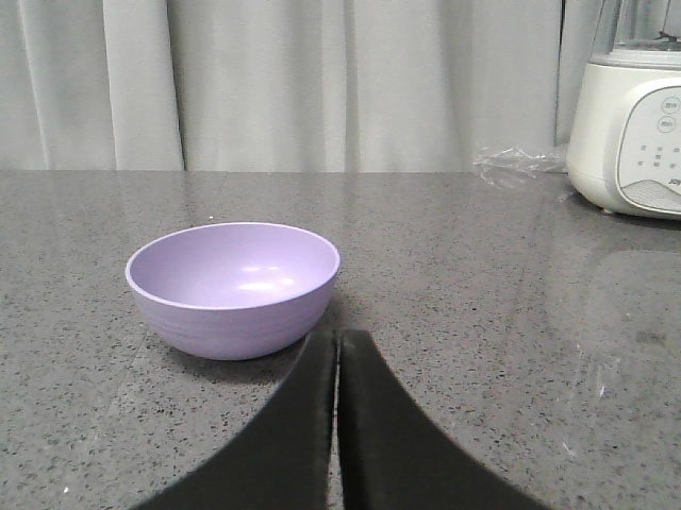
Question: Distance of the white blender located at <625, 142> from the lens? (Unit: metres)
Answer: 0.561 metres

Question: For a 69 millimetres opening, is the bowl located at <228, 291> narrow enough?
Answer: nope

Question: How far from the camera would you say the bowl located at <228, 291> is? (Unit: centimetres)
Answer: 38.7 centimetres

